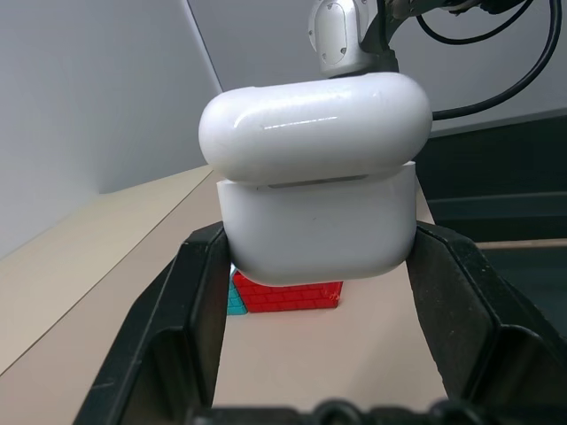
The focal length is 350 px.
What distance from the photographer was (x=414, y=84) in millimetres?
72

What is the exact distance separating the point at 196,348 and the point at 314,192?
0.137 ft

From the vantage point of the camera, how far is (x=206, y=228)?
91 mm

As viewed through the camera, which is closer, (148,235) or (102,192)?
(148,235)

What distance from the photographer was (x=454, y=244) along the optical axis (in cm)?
7.5

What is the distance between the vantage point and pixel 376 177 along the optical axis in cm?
8.0

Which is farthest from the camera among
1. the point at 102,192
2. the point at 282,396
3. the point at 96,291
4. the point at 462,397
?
the point at 102,192

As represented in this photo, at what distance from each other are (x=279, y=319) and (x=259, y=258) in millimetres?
170

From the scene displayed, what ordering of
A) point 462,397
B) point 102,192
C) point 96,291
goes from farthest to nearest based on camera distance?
point 102,192, point 96,291, point 462,397

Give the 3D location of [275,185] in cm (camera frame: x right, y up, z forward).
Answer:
(-0.2, 0.7, 8.2)

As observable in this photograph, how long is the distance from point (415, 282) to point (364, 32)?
24.8 cm

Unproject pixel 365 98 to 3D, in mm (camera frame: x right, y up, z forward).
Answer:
(16, 23, 70)

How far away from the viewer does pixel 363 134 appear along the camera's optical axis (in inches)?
2.75

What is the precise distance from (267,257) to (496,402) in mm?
54

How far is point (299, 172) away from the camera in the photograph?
0.246 feet

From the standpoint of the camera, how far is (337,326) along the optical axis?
220 mm

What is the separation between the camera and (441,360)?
74 millimetres

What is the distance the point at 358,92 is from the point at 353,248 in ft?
0.119

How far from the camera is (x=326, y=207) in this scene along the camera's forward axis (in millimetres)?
83

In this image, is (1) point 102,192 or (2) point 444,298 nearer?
(2) point 444,298

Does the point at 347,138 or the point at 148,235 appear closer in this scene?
the point at 347,138

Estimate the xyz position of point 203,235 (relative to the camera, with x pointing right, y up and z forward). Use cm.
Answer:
(-2.0, -0.5, 8.6)

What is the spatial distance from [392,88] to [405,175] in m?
0.020
